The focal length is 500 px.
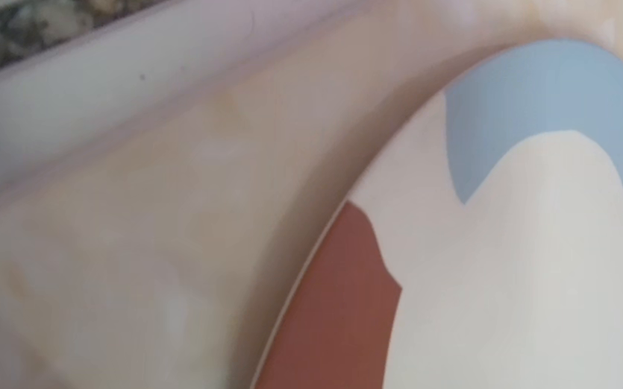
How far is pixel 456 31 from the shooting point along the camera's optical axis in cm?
13.5

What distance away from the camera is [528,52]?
0.482 feet

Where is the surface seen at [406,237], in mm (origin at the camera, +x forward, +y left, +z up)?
(129, -25, -11)

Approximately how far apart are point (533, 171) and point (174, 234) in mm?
115

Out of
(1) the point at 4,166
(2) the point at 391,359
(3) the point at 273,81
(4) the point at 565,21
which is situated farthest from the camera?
(4) the point at 565,21

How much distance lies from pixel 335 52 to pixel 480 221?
66mm

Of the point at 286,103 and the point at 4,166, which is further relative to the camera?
the point at 286,103

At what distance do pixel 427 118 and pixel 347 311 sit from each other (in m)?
0.050

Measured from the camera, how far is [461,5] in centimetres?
13.5

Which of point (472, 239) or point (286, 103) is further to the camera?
point (472, 239)

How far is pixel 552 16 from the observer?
15.8cm

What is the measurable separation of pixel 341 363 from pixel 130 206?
0.059 m

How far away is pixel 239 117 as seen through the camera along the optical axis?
0.340 ft

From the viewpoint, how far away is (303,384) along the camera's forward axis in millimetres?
113

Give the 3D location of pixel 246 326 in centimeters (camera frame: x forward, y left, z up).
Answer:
(10.9, 1.3, -2.7)

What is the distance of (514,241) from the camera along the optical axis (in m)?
0.156

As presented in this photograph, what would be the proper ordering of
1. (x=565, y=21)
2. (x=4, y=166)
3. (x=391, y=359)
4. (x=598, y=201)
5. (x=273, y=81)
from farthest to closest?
(x=598, y=201) → (x=565, y=21) → (x=391, y=359) → (x=273, y=81) → (x=4, y=166)

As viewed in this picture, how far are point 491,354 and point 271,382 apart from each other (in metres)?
0.082

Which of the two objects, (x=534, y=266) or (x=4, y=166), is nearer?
(x=4, y=166)

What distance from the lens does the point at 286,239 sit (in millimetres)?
112

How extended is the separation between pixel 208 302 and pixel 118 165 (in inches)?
1.20

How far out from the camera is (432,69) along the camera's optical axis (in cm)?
13.1

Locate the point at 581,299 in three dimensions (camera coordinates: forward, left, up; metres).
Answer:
(0.183, -0.106, -0.039)
